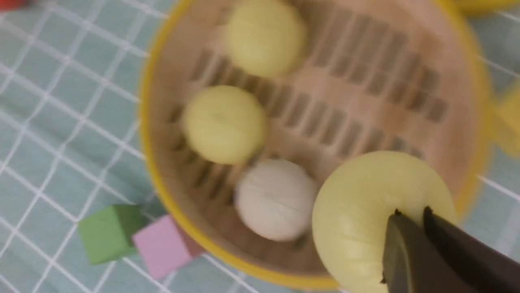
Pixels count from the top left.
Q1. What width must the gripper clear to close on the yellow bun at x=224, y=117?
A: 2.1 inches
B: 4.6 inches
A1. A

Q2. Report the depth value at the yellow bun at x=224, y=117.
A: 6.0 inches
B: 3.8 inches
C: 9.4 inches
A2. C

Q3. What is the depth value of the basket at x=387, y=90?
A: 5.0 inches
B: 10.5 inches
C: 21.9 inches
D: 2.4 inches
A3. B

